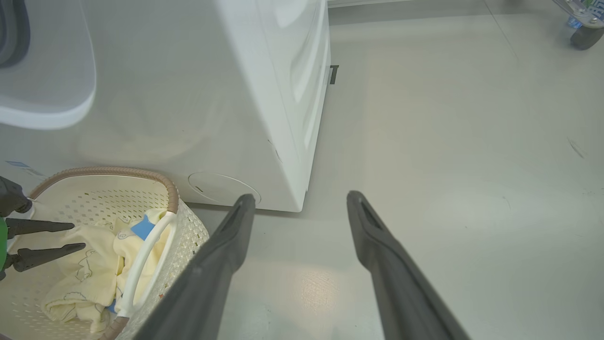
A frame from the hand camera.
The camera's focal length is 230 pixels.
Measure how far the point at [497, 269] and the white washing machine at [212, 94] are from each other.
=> 39.4 centimeters
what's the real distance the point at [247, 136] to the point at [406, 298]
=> 18.4 centimeters
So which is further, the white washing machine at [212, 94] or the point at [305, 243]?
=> The point at [305, 243]
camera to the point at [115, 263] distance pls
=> 34.0 centimeters
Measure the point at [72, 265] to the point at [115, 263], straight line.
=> 7.4 centimeters
